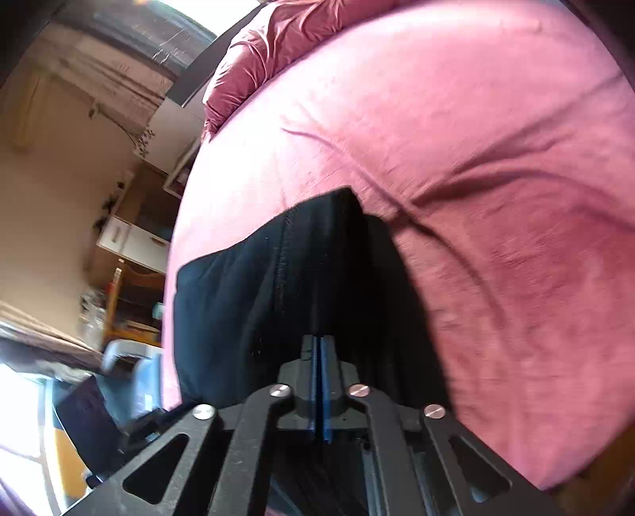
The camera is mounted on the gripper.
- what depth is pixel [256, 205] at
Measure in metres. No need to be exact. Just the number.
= 0.33
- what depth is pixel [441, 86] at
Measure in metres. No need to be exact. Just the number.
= 0.20
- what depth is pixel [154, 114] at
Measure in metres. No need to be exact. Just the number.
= 1.23
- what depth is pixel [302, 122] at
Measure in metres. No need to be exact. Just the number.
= 0.35
